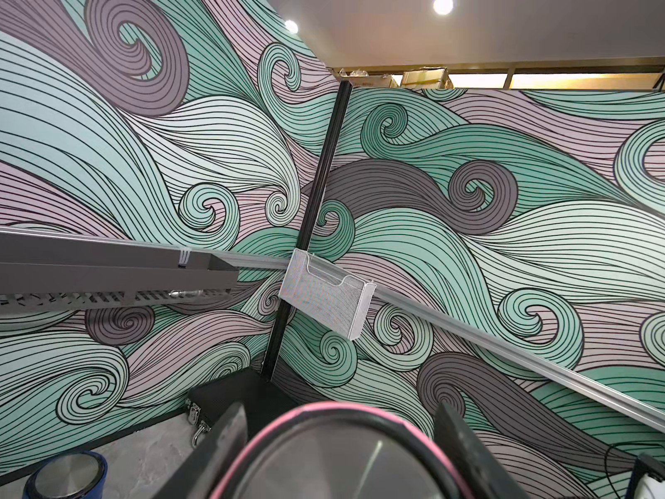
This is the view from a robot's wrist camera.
**Question:** Which object, point (114,192) or the blue thermos at pixel (67,475), has more distance to the camera?
**Answer:** point (114,192)

**Question:** Which object, point (322,109) or point (226,465), has more distance to the camera?
**Answer:** point (322,109)

**Question:** Which object, point (256,224) or point (122,310), has more distance to the camera?
**Answer:** point (256,224)

